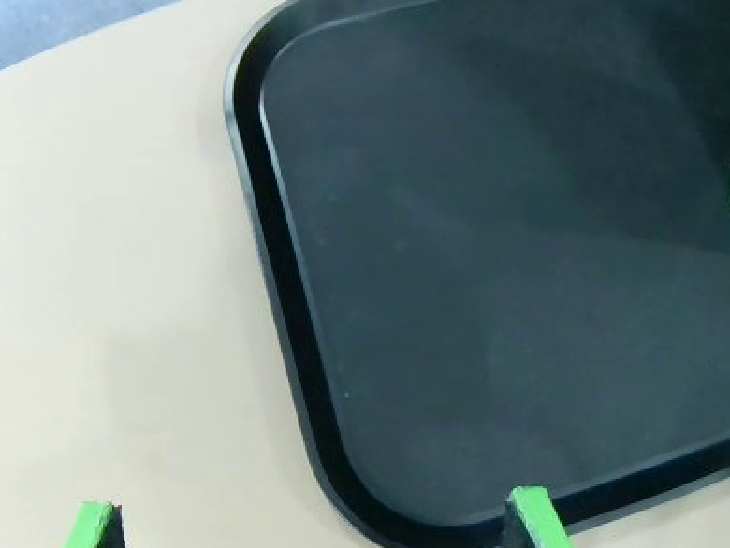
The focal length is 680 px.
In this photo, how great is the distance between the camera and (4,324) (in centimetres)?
28.9

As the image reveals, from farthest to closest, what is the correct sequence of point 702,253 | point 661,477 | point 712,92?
point 712,92 > point 702,253 > point 661,477

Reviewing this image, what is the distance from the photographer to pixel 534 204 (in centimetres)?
29.3

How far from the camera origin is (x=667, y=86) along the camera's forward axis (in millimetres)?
308

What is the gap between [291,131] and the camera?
30.5cm

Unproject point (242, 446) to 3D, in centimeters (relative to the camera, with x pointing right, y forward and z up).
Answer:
(-5.1, 27.3, -7.2)

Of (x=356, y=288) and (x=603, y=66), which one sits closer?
(x=356, y=288)

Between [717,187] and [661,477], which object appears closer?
[661,477]

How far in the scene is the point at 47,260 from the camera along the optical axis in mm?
296

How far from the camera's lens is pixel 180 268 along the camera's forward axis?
29.4 cm

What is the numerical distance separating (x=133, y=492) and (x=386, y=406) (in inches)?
4.53

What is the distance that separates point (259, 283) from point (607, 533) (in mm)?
185

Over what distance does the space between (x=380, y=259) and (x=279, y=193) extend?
0.053 metres

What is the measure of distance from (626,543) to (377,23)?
265mm

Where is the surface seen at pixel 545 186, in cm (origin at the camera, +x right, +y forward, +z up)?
(8.1, 29.6, 4.0)

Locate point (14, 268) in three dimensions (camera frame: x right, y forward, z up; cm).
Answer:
(-16.8, 29.6, 0.5)

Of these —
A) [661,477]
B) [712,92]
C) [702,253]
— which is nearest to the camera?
[661,477]

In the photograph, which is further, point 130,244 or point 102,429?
point 130,244

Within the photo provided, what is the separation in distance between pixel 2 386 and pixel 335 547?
0.170 meters

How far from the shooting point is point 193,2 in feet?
1.084

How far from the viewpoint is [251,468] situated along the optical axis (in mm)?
271

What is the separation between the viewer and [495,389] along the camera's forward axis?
273 mm

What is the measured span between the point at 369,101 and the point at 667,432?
198 mm
